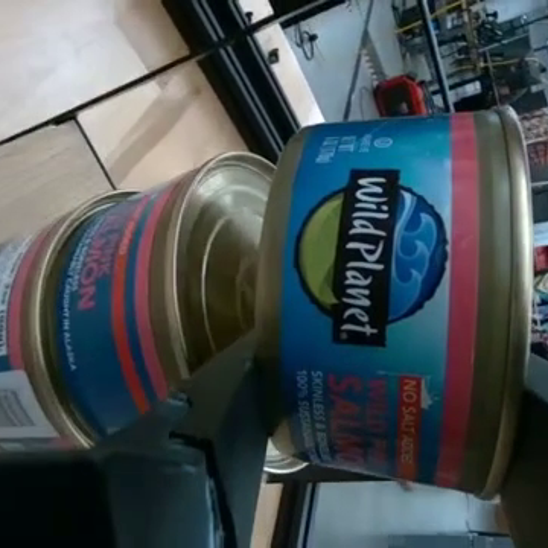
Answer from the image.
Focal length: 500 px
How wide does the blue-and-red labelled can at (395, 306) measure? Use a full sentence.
The real width of the blue-and-red labelled can at (395, 306) is roughly 4.5 centimetres.
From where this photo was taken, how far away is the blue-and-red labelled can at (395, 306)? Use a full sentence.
The blue-and-red labelled can at (395, 306) appears at a camera distance of 8.0 centimetres.
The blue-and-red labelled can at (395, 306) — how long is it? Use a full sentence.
Measured end to end, the blue-and-red labelled can at (395, 306) is approximately 6.7 centimetres.
